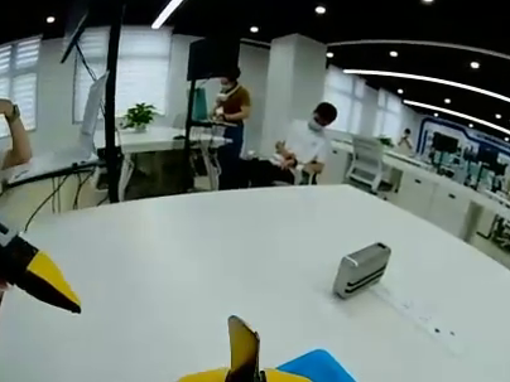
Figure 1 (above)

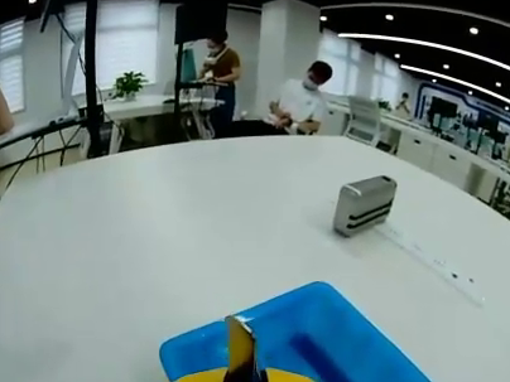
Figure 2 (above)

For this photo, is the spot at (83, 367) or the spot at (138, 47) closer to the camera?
the spot at (83, 367)
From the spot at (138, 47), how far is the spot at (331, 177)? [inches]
roughly 163.6 in
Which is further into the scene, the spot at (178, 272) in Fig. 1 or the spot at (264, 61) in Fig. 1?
the spot at (264, 61) in Fig. 1
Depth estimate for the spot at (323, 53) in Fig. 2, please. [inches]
roughly 173.0 in
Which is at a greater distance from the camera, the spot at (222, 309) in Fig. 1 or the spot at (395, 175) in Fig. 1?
the spot at (395, 175) in Fig. 1
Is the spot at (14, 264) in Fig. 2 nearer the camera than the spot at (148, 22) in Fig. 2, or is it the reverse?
the spot at (14, 264) in Fig. 2
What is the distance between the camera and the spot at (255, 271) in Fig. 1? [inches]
roughly 16.4 in
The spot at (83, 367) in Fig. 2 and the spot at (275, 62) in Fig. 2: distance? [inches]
roughly 147.7 in
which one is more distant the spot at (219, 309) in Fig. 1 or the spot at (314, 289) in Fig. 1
the spot at (314, 289) in Fig. 1
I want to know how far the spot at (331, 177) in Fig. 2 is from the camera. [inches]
roughly 21.9 in
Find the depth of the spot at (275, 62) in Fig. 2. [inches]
roughly 131.6 in
